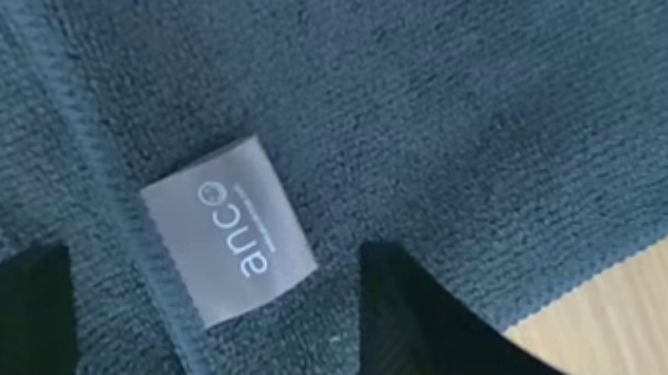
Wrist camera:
Which vertical edge of the picture, right or left, is furthest from the small grey label at <225, 216>?
right

Would the small grey label at <225, 216> be right of centre in a horizontally flipped copy of this image?
yes

